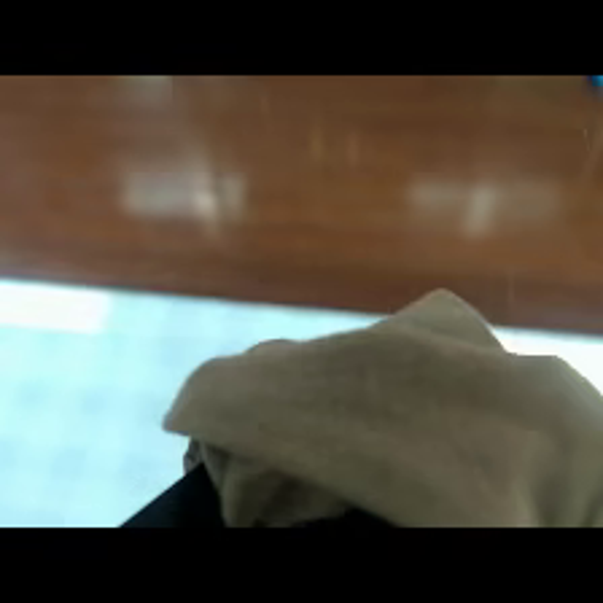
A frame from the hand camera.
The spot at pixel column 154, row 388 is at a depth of 61.7 centimeters.
